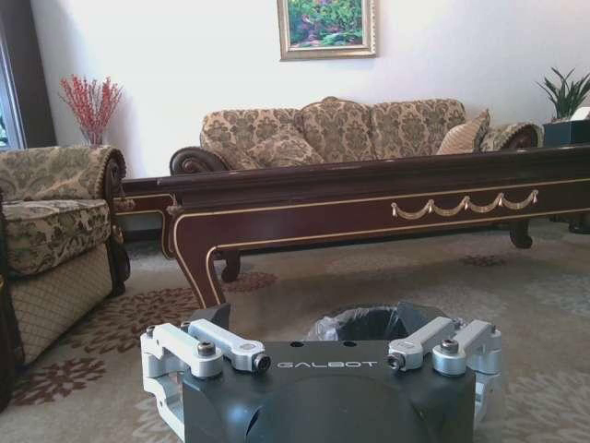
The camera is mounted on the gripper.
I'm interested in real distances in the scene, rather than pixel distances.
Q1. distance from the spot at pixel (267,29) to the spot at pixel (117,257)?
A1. about 219.0 cm

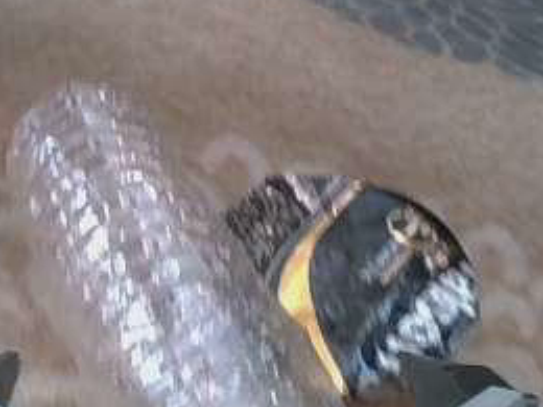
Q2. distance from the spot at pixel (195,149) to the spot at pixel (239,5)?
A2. about 22.7 cm

